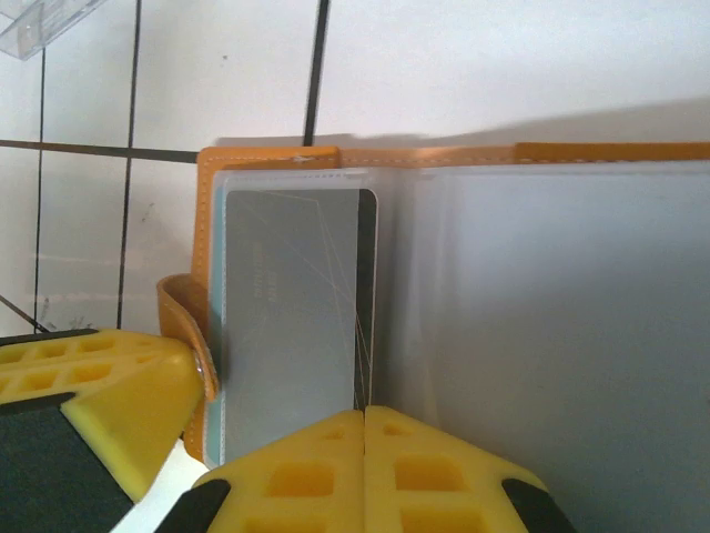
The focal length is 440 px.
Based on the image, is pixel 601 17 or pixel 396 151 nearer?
pixel 601 17

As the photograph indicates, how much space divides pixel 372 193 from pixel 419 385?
4.0 cm

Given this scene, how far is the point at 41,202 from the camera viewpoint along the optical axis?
237 mm

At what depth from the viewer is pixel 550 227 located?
69 mm

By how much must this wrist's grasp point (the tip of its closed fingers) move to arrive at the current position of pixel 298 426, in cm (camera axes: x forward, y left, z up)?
(1.4, 1.6, -0.4)

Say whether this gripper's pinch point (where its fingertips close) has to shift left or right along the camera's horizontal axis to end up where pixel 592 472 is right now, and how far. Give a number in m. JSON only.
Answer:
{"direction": "right", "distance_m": 0.035}

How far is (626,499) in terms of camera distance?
0.212 feet

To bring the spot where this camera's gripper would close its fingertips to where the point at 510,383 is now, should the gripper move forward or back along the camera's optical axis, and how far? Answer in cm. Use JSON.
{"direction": "back", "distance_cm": 1.9}

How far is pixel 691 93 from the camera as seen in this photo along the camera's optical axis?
0.069 metres

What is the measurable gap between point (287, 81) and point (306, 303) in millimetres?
64

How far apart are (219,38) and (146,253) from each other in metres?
0.084

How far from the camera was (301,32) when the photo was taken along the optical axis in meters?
0.118

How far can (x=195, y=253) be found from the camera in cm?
14.6

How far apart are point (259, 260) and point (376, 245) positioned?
0.127 ft

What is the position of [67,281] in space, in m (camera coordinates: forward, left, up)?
(0.220, 0.146, -0.005)

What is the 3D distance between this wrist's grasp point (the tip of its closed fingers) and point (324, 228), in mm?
45

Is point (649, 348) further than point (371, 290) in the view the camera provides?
No

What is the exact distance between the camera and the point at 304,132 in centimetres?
11.9

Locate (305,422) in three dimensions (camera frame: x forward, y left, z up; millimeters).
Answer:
(106, 12, -37)

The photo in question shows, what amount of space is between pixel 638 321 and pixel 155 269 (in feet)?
0.517

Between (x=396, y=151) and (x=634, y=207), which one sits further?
(x=396, y=151)

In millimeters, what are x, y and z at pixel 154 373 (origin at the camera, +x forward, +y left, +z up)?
(121, 55, -28)

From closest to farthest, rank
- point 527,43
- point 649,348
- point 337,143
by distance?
point 649,348
point 527,43
point 337,143

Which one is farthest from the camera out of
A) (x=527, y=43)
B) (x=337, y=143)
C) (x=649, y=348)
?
(x=337, y=143)

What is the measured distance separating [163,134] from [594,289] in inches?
6.04

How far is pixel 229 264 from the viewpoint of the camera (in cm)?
12.4

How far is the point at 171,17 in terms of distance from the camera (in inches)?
6.13
